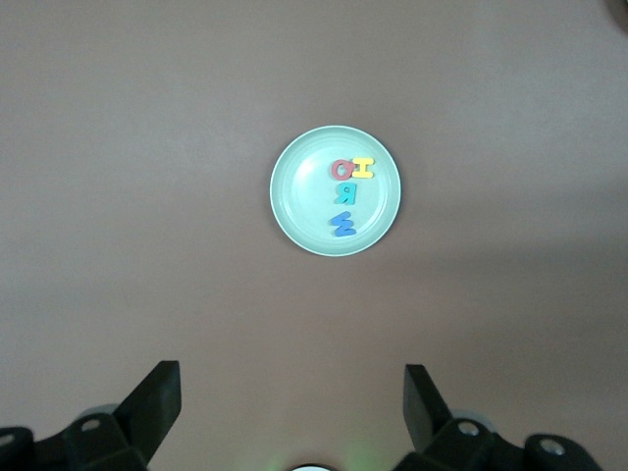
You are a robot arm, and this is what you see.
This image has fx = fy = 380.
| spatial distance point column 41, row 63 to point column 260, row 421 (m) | 0.69 |
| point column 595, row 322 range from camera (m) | 0.63 |
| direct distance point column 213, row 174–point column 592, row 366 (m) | 0.72 |
